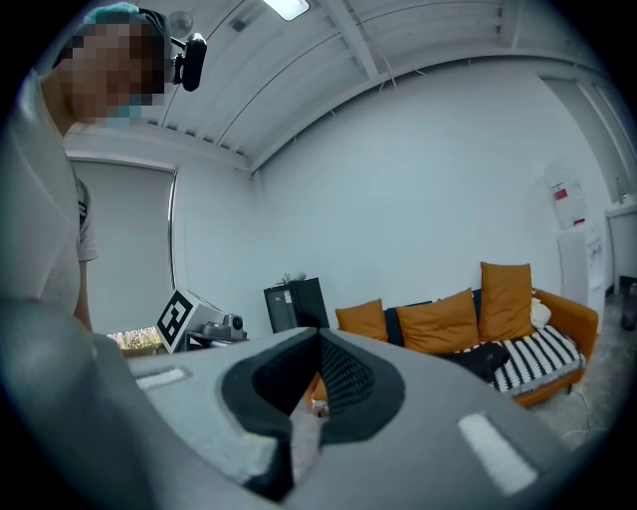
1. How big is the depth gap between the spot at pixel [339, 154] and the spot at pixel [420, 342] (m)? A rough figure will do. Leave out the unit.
0.6
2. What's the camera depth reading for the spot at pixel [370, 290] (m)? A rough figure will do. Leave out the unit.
1.2
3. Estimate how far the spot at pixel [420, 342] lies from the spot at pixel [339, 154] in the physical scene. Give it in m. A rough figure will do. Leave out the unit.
1.7
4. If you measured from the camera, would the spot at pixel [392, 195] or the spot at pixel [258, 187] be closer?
spot at pixel [392, 195]
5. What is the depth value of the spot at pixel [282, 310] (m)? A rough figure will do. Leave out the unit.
1.2
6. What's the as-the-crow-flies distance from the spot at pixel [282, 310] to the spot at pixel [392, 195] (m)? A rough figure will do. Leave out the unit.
1.3
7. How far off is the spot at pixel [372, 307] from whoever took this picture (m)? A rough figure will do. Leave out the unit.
1.1
